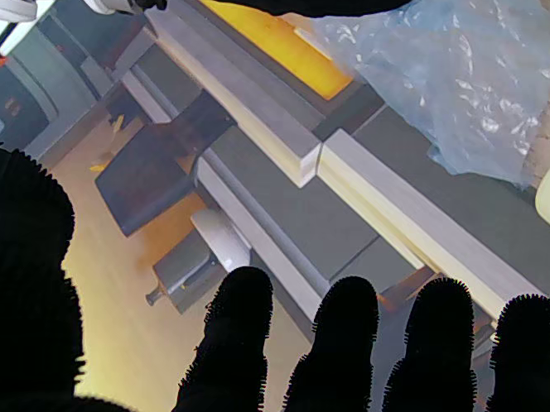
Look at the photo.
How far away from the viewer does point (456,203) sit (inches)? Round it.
20 inches.
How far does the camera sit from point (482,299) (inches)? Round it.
18 inches.
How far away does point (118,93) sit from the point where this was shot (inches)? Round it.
36 inches.
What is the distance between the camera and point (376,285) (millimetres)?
507 millimetres.
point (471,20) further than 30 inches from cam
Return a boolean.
False
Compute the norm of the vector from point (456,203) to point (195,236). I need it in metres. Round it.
0.36 metres.
